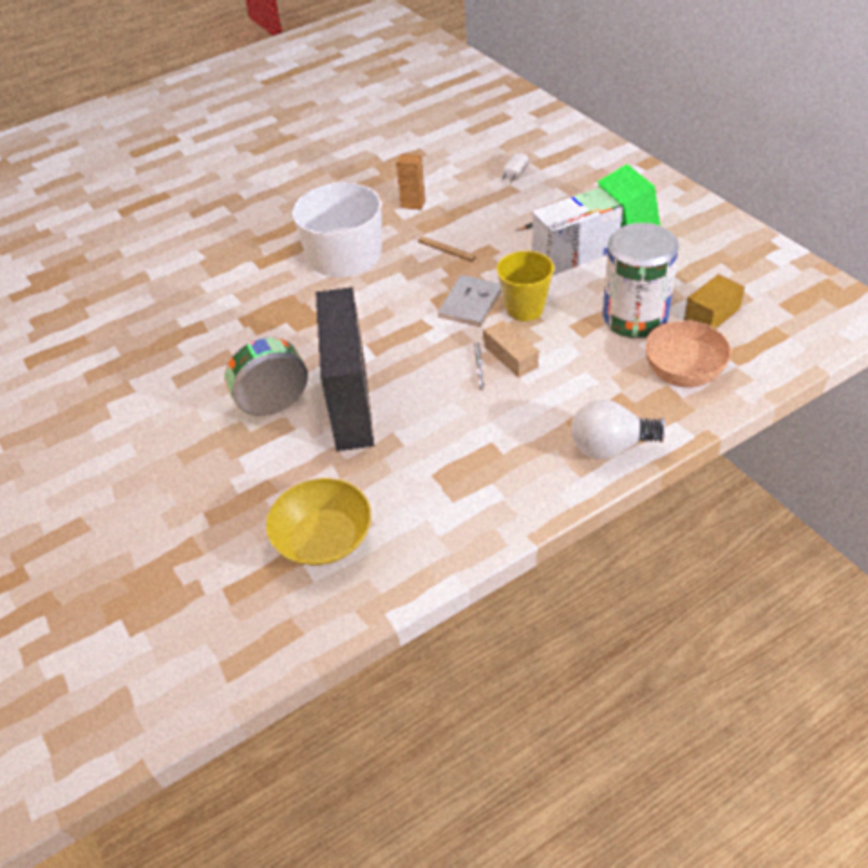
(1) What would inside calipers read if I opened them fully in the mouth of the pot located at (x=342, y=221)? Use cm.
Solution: 10.6
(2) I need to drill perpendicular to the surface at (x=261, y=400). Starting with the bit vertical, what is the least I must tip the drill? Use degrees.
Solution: 90
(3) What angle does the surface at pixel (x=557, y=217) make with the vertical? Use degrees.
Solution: 89
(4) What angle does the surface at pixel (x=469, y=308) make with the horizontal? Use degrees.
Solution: 1
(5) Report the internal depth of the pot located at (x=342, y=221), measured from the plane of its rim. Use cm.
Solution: 6.3
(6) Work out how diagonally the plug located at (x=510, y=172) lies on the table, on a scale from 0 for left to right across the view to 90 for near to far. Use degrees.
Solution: 65
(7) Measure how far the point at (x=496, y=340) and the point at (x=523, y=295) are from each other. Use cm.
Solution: 6.5
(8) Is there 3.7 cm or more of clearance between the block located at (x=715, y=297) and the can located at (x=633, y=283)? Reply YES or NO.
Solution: NO
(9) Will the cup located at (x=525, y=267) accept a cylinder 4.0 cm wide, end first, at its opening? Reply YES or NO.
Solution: YES
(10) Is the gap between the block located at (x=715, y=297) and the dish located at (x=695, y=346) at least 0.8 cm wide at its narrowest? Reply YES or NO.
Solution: YES
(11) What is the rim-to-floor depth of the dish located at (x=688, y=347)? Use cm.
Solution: 2.0
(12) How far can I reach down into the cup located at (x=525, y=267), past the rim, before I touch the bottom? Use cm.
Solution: 5.8
